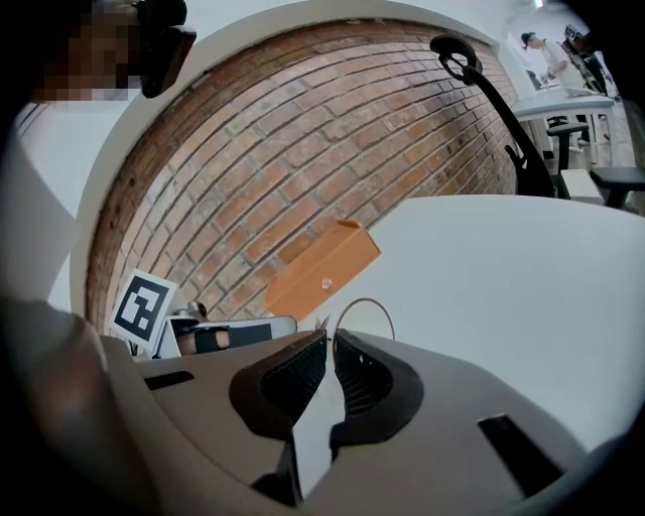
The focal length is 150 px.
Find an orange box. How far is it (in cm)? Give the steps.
Position in the image: (324, 266)
Endpoints: (271, 311), (366, 230)
Apparent span = √((366 − 271)² + (311 − 230)²) = 125 px
Actual span ≈ 23.9 cm
Distance = focal length × actual span / apparent span = 150 × 23.9 / 125 = 28.7 cm
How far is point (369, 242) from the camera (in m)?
0.280
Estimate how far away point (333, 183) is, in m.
0.377
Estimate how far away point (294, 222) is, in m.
0.383
